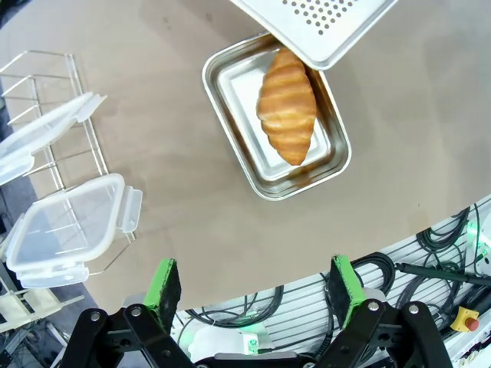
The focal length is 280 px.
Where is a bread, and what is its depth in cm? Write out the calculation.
Location: (287, 110)
Opposite edges: (258, 101), (315, 111)
Span in the image = sqrt((315 - 258)^2 + (111 - 101)^2) = 58 px
Real span: about 6.8 cm
Depth = focal length * real span / span in the image = 280 * 6.8 / 58 = 32.8 cm
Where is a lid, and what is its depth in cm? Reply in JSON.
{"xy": [14, 164], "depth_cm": 20.4}
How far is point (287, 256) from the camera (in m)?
0.413
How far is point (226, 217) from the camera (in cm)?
39.4
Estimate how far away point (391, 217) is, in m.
0.397
